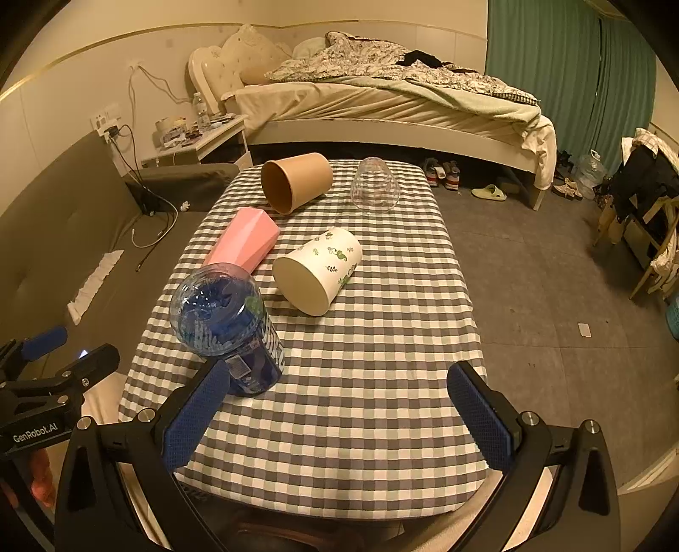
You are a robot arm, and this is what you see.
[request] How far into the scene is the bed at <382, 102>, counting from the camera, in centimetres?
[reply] roughly 108.5 cm
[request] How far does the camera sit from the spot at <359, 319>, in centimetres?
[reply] roughly 27.0 cm
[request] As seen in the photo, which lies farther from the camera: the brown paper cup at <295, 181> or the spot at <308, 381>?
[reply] the brown paper cup at <295, 181>
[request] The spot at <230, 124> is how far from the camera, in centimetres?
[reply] roughly 102.9 cm
